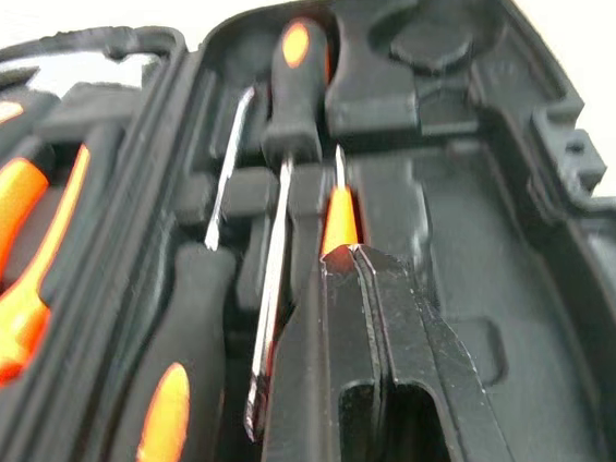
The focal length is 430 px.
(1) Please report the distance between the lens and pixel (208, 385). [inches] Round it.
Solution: 4 in.
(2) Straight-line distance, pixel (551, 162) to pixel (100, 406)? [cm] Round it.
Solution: 14 cm.
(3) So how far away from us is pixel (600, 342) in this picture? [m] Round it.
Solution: 0.11 m.
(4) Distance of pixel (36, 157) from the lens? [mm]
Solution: 163 mm.
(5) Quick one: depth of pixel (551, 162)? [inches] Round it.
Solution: 5 in.
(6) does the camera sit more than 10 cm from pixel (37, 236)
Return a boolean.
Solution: True
